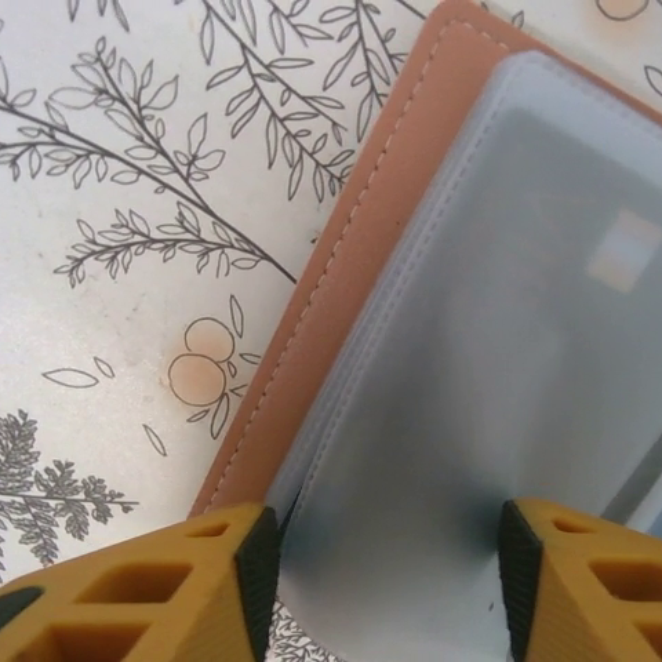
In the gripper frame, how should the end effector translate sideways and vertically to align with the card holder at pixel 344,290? left: 0.007 m; up: 0.038 m
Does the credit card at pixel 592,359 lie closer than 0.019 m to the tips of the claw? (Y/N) N
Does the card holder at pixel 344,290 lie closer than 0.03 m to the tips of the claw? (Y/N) N
